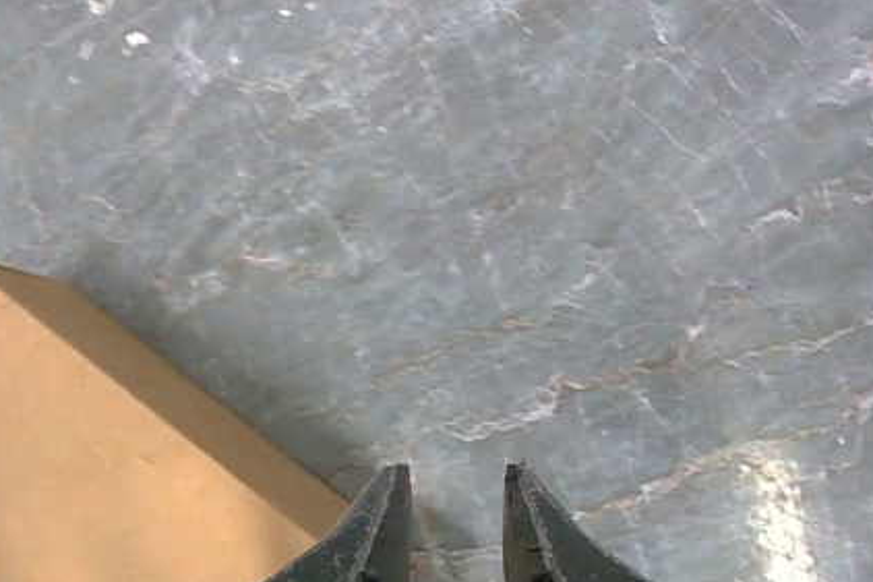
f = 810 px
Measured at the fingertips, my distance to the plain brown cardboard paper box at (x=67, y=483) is 15.8 centimetres.
